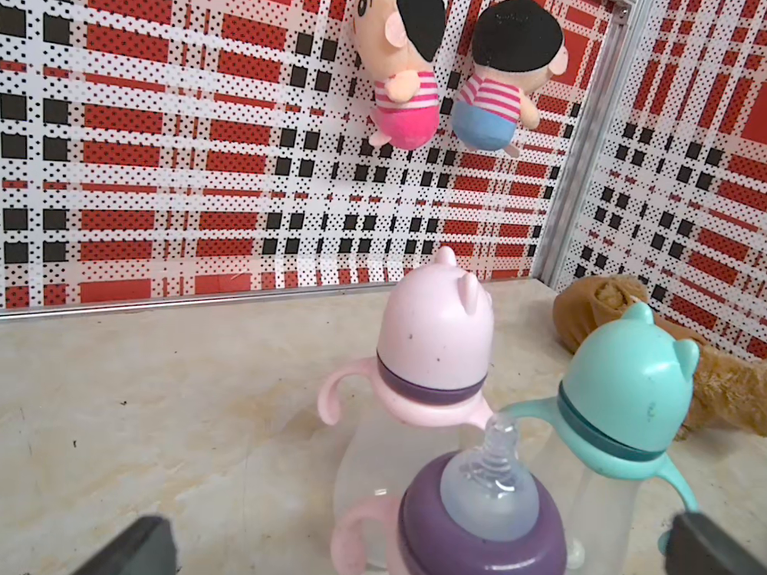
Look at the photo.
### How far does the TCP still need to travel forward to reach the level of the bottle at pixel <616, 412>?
15.8 centimetres.

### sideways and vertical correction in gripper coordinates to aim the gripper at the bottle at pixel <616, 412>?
Move the gripper 11.2 centimetres right and 12.0 centimetres down.

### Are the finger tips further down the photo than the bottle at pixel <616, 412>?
Yes.

